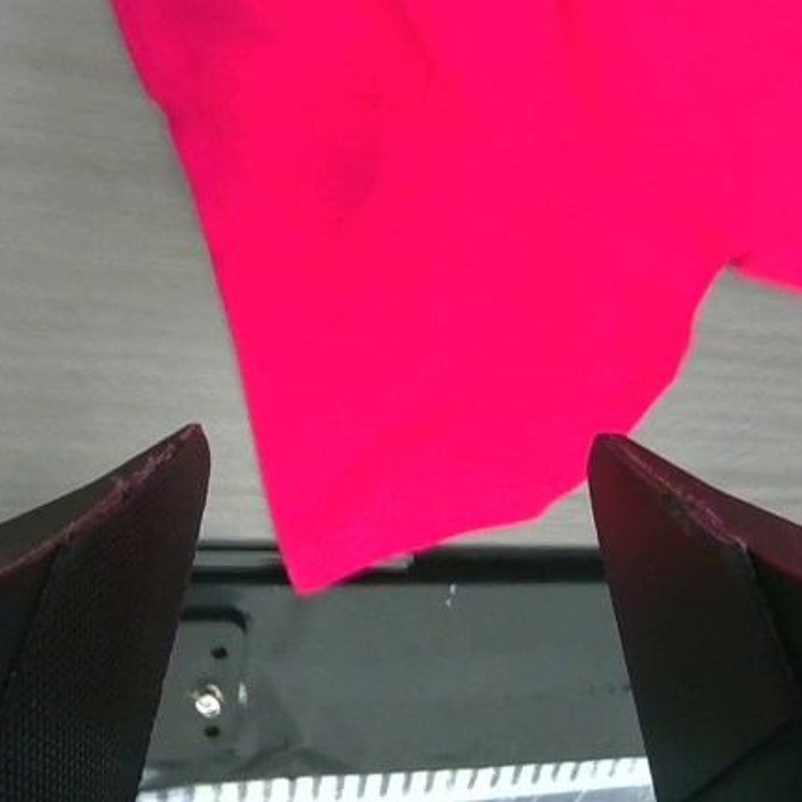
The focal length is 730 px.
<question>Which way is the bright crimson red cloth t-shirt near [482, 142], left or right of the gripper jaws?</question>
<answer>To center on the bright crimson red cloth t-shirt near [482, 142], the arm must translate right.</answer>
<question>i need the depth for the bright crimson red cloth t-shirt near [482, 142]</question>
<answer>The distance from the camera to the bright crimson red cloth t-shirt near [482, 142] is 24.3 cm.</answer>
